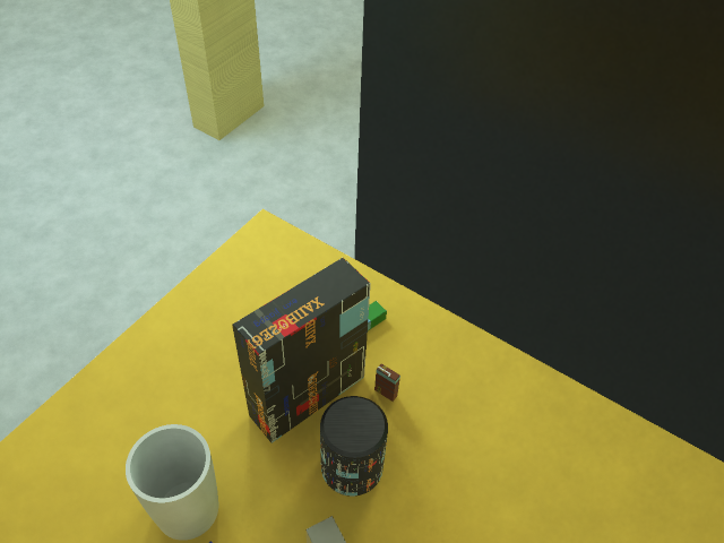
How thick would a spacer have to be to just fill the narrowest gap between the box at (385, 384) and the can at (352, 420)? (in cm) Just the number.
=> 6.6
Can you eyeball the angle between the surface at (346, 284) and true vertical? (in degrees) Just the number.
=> 90
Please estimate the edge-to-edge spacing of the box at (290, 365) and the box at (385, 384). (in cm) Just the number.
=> 2.2
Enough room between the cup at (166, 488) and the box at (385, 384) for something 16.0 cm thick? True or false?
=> true
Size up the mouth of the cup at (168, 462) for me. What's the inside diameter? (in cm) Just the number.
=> 7.5
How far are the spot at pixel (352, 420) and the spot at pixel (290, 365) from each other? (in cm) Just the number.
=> 9.0
